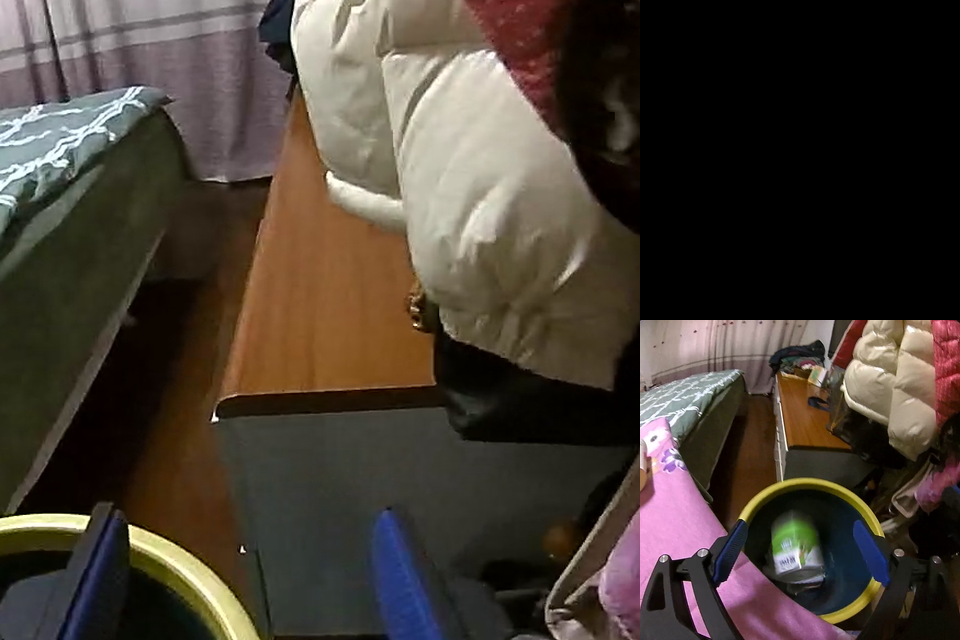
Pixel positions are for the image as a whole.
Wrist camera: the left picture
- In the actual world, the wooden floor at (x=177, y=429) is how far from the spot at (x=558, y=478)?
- About 41.4 inches.
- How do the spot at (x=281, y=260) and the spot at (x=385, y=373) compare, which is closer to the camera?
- The spot at (x=385, y=373).
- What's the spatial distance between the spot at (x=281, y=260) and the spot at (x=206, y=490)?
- About 26.1 inches.
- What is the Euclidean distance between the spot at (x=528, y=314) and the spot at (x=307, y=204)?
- About 30.9 inches.
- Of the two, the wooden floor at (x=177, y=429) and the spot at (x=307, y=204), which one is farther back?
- The wooden floor at (x=177, y=429).
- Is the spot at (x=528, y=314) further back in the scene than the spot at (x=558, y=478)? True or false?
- False.
